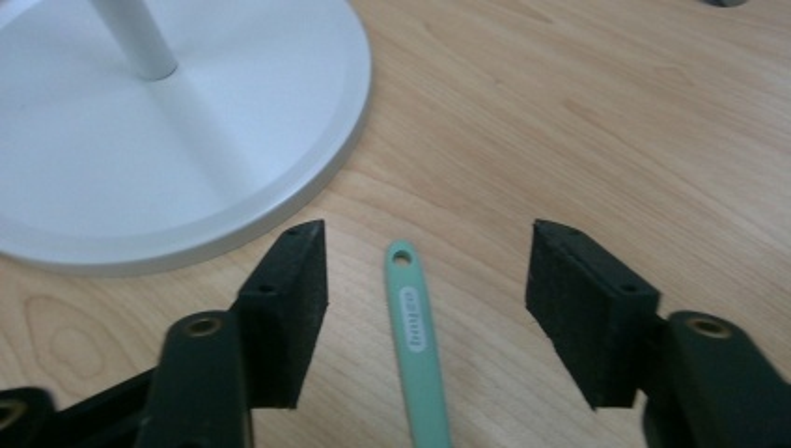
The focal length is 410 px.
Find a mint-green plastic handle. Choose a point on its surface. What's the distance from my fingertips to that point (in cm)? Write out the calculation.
Where the fingertips would meet: at (426, 247), depth ≈ 11.2 cm
Mint-green plastic handle: at (411, 320), depth ≈ 14.6 cm
Ahead = object depth - fingertip depth = 14.6 - 11.2 = 3.4 cm
Right of the fingertips ≈ -0.3 cm
Down from the fingertips ≈ 2.8 cm
Straight-line distance = sqrt(ahead^2 + right^2 + down^2) = sqrt(3.4^2 + (-0.3)^2 + 2.8^2) = 4.4 cm
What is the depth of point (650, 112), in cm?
20.8
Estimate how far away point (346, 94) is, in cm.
19.4
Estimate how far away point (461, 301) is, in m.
0.160
